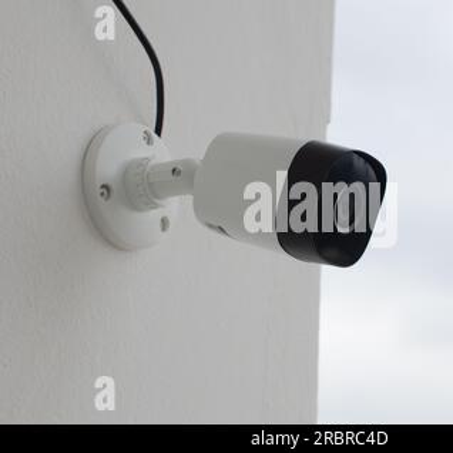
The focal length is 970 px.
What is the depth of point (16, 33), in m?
0.510
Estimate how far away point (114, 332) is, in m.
0.559
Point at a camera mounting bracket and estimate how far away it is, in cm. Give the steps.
Position in the image: (120, 183)
Endpoints: (116, 126), (137, 248)
Size in the image = sqrt((137 - 116)^2 + (248 - 126)^2) = 124 px
Physical size: about 7.1 cm
Depth = focal length * physical size / size in the image = 970 * 7.1 / 124 = 55.5 cm
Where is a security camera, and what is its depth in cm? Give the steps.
Position in the image: (237, 193)
Endpoints: (83, 178), (379, 204)
Size in the image = sqrt((379 - 83)^2 + (204 - 178)^2) = 297 px
Physical size: about 14.9 cm
Depth = focal length * physical size / size in the image = 970 * 14.9 / 297 = 48.7 cm
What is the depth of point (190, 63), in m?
0.639
